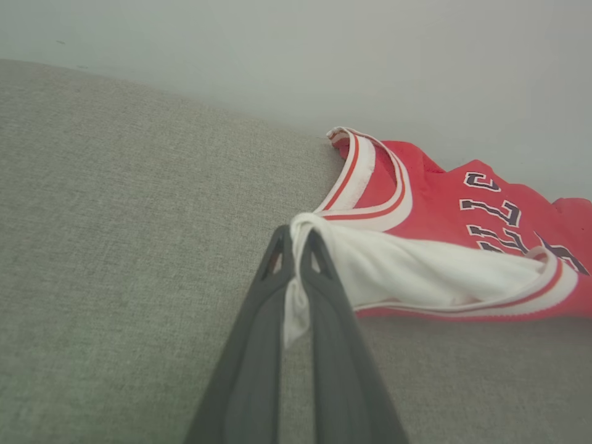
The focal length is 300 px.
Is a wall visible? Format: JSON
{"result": true}
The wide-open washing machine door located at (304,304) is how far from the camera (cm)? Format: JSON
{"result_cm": null}
